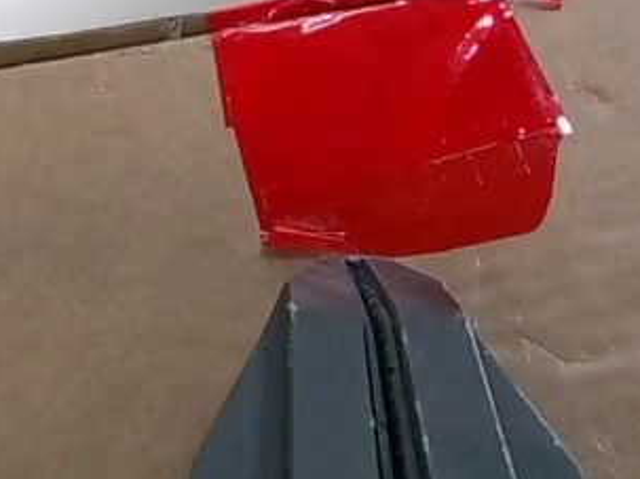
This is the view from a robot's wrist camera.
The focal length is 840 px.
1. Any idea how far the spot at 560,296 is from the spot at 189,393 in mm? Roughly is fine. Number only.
47
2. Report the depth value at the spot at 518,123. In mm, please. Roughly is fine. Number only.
119
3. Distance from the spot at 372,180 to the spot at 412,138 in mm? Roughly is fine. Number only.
9
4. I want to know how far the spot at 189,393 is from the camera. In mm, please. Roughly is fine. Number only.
98
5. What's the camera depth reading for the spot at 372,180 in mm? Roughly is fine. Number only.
114
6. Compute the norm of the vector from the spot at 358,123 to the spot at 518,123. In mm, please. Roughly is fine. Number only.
23
